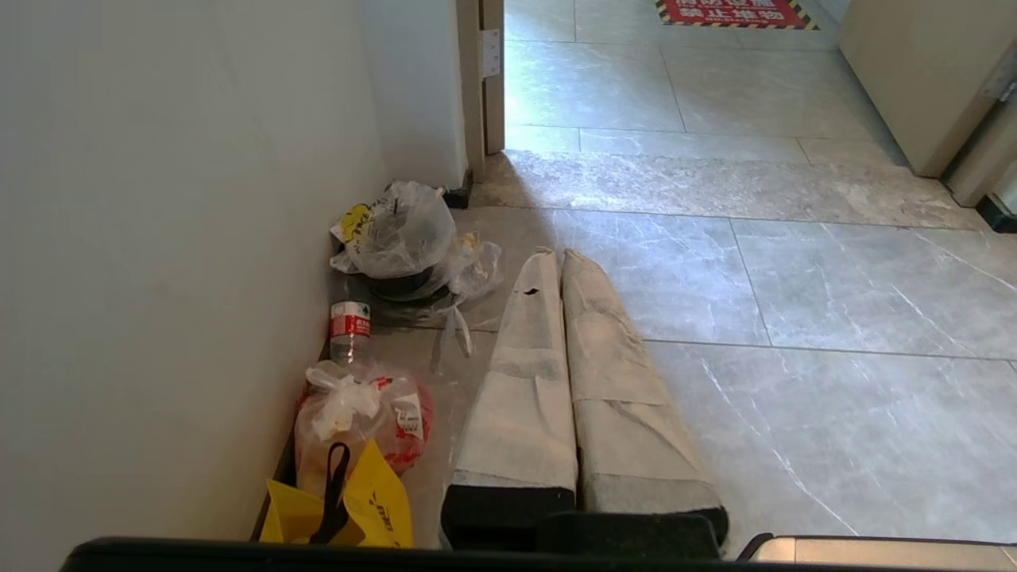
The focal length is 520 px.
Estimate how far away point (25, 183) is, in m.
0.349
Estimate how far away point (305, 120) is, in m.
0.756
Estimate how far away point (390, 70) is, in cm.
99.7
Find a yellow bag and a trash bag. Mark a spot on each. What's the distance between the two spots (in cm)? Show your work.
Yellow bag: pixel (372, 499), depth: about 55.8 cm
Trash bag: pixel (393, 231), depth: about 85.8 cm
Offset in the image plane: about 32.9 cm
Depth offset = 85.8 - 55.8 = 30.0 cm
Distance = sqrt(offset in the image plane^2 + depth offset^2) = sqrt(32.9^2 + 30.0^2) = 44.5 cm
